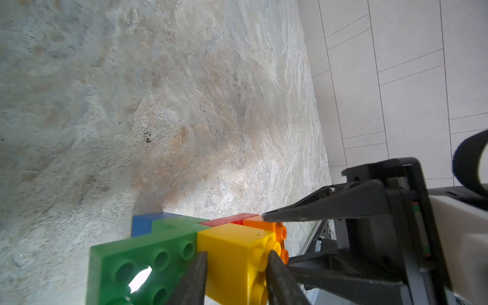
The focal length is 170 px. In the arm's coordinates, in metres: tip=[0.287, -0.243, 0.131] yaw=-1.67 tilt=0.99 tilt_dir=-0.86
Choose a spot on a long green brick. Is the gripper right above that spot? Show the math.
Long green brick: at (140, 261)
Where the gripper would land: (236, 256)
Gap right in the image ≈ -0.045 m
Gap up in the image ≈ 0.006 m, ignoring height (the point only appears below the landing spot because of the viewpoint)
Image right, in the arm's axes = (cos(yaw), sin(yaw)) = (cos(-1.67), sin(-1.67)) = (-0.099, -0.995)
Image up, in the arm's axes = (-sin(yaw), cos(yaw)) = (0.995, -0.099)
Move = gap right × image right + gap up × image up = -0.045 × (-0.099, -0.995) + 0.006 × (0.995, -0.099) = (0.010, 0.044) m
Goal = tip + move = (0.287, -0.243) + (0.010, 0.044) = (0.297, -0.199) m
Length of the move = √(0.010² + 0.044²) = 0.045 m
Lined up (within 0.02 m)? 0.045 ≥ 0.02, so no
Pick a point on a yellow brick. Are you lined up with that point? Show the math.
Yellow brick: at (232, 245)
Where the gripper would land: (236, 256)
Gap right in the image ≈ -0.014 m
Gap up in the image ≈ 0.010 m
Image right, in the arm's axes = (cos(yaw), sin(yaw)) = (cos(-1.67), sin(-1.67)) = (-0.099, -0.995)
Image up, in the arm's axes = (-sin(yaw), cos(yaw)) = (0.995, -0.099)
Move = gap right × image right + gap up × image up = -0.014 × (-0.099, -0.995) + 0.010 × (0.995, -0.099) = (0.011, 0.013) m
Goal = tip + move = (0.287, -0.243) + (0.011, 0.013) = (0.298, -0.230) m
Length of the move = √(0.011² + 0.013²) = 0.017 m
Lined up (within 0.02 m)? 0.017 < 0.02, so yes
